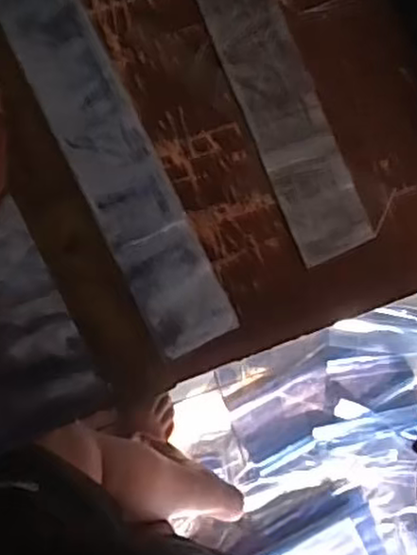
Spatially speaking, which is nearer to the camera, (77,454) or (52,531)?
(52,531)

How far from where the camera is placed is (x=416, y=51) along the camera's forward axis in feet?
1.79

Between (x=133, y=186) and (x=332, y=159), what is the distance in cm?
16.0

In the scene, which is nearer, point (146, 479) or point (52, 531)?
point (52, 531)

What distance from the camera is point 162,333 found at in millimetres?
536

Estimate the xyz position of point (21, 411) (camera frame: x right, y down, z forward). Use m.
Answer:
(-0.151, 0.108, 0.551)

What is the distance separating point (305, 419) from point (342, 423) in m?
0.08

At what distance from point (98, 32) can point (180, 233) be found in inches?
6.65

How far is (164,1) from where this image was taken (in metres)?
0.53

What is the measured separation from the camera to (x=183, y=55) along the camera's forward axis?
53.5 cm

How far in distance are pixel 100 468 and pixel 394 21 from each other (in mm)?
643

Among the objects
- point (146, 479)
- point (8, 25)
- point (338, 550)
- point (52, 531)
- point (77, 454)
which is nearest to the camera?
point (8, 25)

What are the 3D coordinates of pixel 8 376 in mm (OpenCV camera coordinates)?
(-156, 77, 532)

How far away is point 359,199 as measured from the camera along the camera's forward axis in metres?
0.56

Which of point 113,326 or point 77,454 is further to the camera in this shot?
point 77,454

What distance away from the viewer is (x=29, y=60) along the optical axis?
1.670 feet

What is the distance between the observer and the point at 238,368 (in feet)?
4.80

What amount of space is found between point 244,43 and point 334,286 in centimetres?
20.7

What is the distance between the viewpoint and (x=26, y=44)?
50.8 centimetres

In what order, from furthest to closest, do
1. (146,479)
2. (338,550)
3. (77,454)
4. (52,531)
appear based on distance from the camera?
(338,550), (146,479), (77,454), (52,531)

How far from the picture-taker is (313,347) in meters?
1.48

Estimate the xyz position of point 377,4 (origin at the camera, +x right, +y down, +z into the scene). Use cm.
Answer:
(13.5, -21.8, 54.5)

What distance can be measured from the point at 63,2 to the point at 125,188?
0.15 meters
